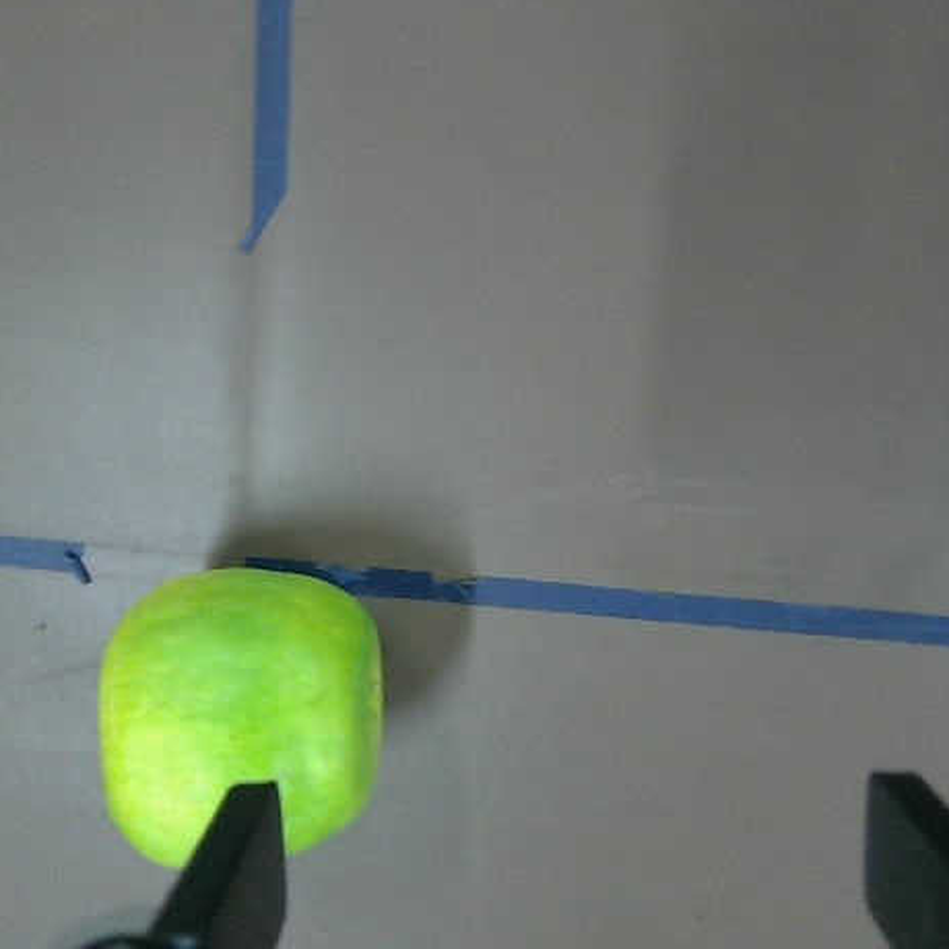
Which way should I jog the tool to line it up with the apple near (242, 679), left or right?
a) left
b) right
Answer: a) left
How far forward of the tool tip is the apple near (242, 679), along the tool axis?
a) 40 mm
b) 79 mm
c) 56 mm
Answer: b) 79 mm
